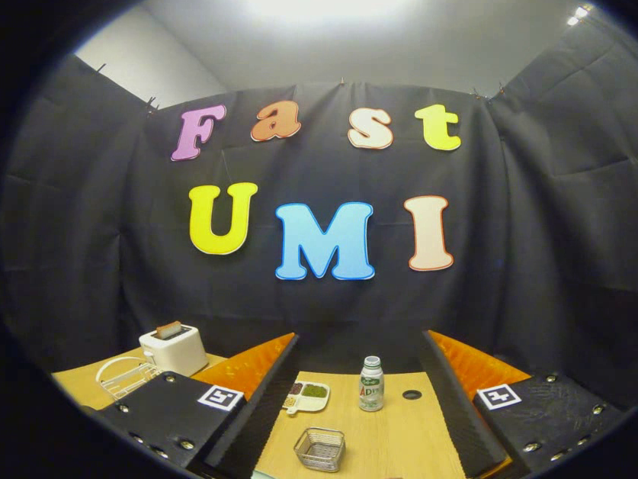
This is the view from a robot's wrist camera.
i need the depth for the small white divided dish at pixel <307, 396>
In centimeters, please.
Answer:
55.7 centimeters.
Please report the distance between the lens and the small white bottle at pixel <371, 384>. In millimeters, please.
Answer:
It's roughly 461 millimeters from the lens.
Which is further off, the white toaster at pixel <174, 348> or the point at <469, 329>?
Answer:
It's the point at <469, 329>.
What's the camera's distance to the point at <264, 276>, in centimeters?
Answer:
85.8 centimeters, roughly.
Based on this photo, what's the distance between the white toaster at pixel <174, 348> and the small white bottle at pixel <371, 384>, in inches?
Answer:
~21.5 inches
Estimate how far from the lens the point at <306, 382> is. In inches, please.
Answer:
25.2 inches.
